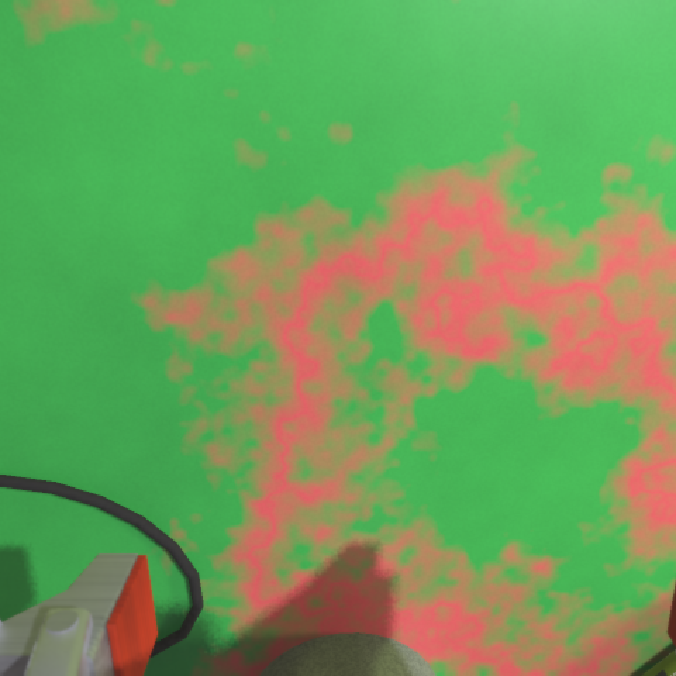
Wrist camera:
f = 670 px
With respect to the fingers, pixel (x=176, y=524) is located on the left.
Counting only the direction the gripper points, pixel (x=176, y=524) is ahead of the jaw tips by 78 mm.
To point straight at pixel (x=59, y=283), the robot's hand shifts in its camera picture up.
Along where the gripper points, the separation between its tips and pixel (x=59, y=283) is 73 mm.
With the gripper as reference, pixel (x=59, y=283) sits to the left.
